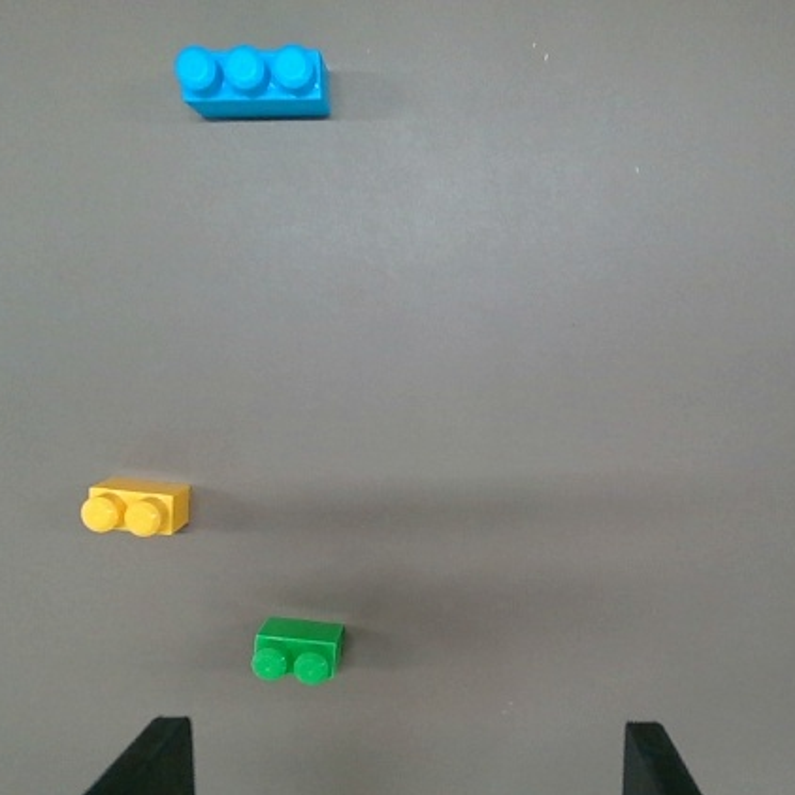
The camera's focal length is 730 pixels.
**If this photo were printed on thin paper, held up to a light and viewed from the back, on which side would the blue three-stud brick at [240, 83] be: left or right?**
Right

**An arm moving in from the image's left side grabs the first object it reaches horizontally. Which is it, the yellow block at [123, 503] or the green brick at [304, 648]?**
The yellow block

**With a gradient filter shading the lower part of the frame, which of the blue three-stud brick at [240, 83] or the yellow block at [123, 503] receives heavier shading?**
The yellow block

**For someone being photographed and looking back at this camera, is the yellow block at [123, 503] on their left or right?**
Right

